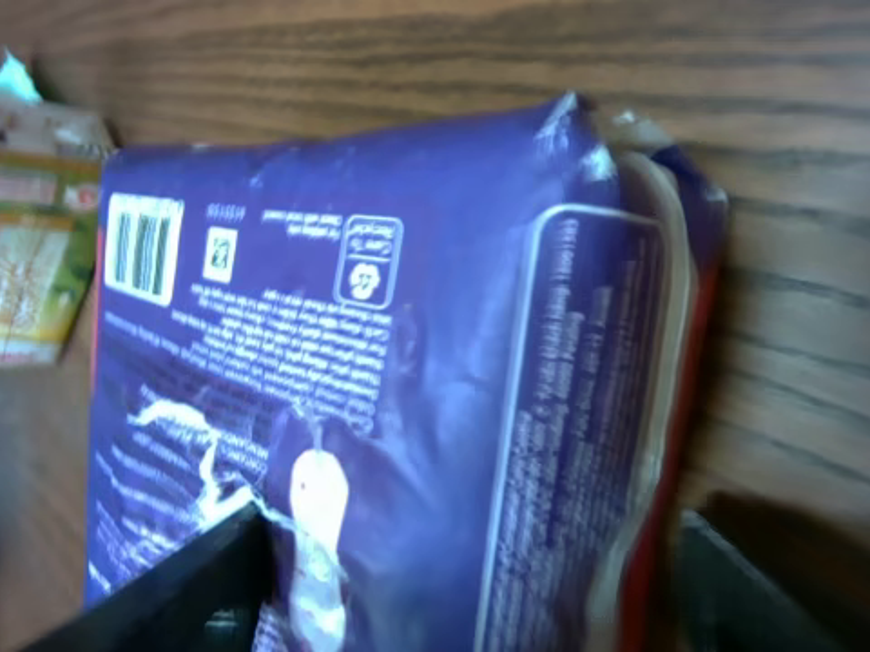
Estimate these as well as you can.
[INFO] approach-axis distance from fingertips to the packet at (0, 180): 145 mm
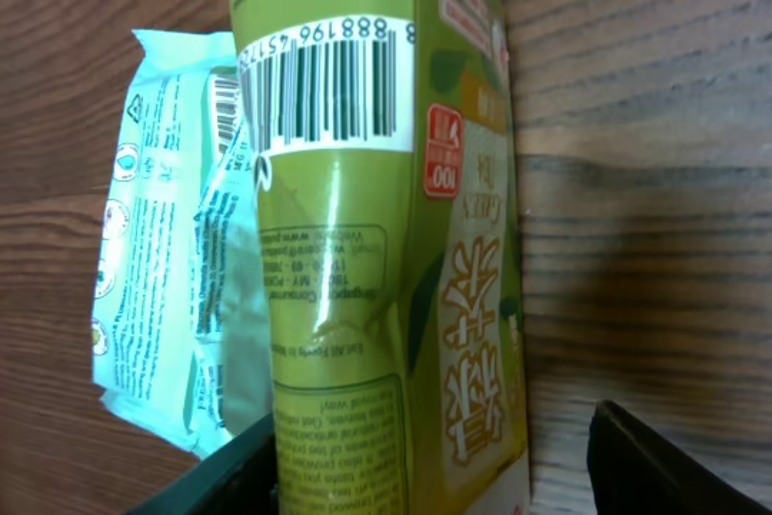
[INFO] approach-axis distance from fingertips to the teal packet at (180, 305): 46 mm
